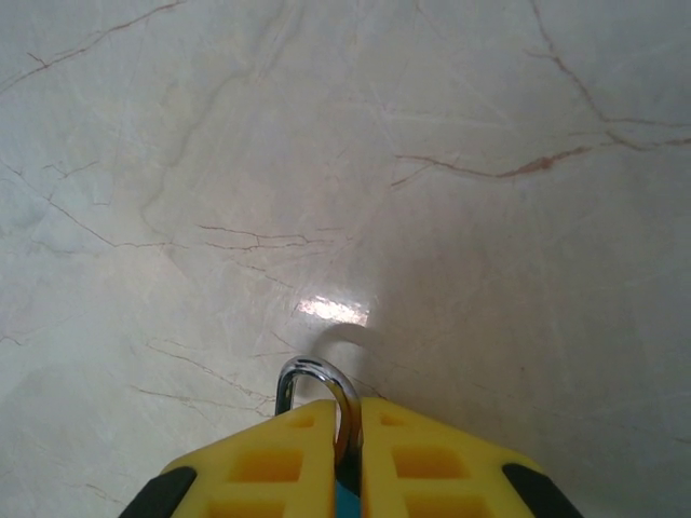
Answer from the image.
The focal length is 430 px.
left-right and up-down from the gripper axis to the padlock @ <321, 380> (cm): left: 0.6, up: 0.8
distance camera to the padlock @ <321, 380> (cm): 9.2
